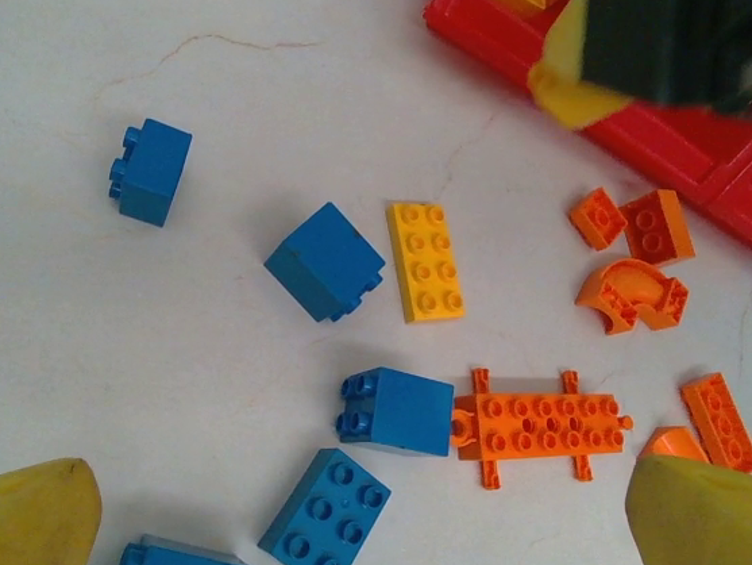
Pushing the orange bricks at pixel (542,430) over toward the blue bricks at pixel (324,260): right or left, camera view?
left

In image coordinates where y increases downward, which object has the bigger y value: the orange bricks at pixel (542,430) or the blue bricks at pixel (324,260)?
the orange bricks

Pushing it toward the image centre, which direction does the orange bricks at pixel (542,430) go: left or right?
left

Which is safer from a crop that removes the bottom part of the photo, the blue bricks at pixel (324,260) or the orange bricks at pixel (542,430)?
the blue bricks

